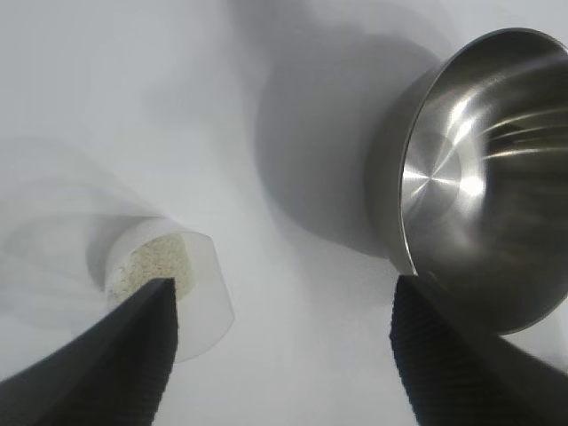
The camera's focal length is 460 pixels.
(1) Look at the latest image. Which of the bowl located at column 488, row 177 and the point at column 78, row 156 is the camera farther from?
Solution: bowl located at column 488, row 177
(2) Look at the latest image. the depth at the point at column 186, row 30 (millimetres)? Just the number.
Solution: 313
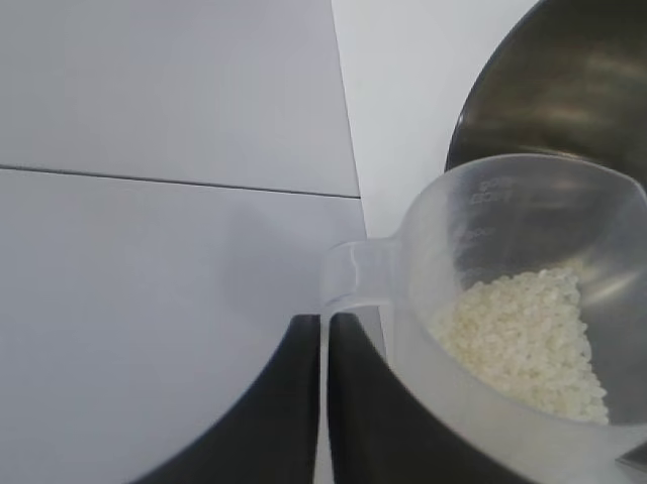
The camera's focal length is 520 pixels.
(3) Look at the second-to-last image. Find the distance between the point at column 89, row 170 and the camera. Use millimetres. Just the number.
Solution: 293
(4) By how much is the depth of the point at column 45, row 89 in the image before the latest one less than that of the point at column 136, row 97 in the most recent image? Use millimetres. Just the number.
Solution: 176
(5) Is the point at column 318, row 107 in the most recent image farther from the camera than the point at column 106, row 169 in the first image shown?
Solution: Yes.
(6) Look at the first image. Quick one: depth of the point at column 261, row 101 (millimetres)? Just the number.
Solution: 337
